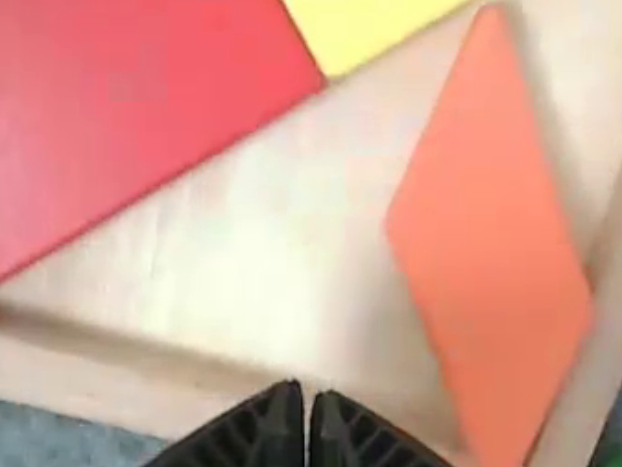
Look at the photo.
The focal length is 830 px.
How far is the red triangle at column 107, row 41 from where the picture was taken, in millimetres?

Depth: 121 millimeters.

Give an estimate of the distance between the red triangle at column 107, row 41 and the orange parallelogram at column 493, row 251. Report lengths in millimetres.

That's roughly 64 millimeters.

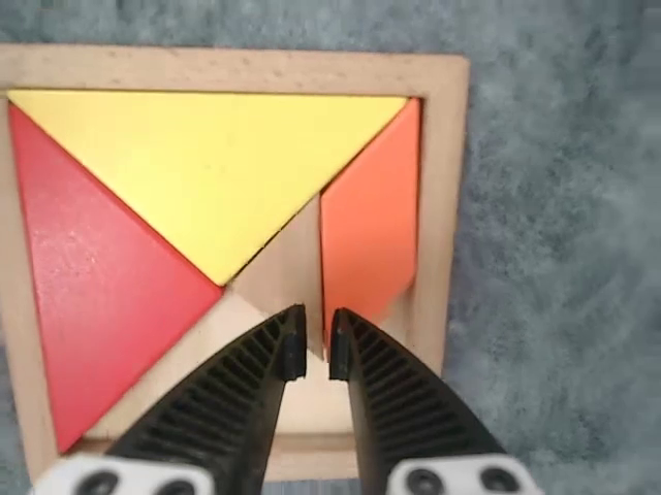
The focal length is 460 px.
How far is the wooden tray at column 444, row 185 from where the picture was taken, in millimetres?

Depth: 123 millimeters.

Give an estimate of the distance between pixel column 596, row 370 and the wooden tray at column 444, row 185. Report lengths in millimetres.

That's roughly 81 millimeters.

